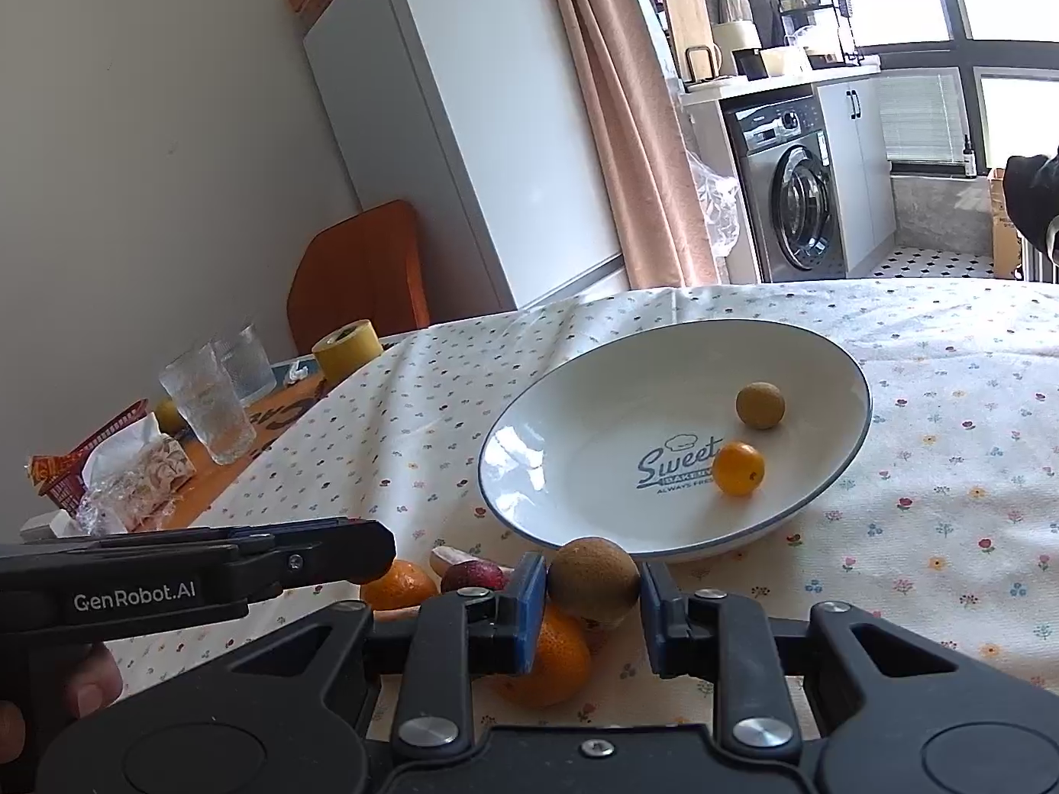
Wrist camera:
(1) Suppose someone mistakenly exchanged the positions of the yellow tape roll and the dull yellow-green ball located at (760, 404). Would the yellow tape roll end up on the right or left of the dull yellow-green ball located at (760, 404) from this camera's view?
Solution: Right.
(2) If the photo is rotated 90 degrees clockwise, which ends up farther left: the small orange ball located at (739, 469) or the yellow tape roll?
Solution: The small orange ball.
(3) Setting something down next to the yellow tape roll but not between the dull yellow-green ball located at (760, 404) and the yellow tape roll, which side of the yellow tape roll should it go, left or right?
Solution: Left.
